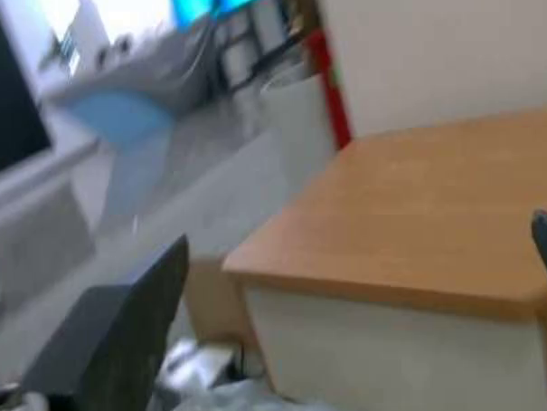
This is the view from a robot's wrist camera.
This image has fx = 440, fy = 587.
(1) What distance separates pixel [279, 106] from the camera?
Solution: 48 inches
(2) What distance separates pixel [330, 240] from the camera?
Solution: 20 inches
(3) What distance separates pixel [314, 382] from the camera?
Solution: 22 inches
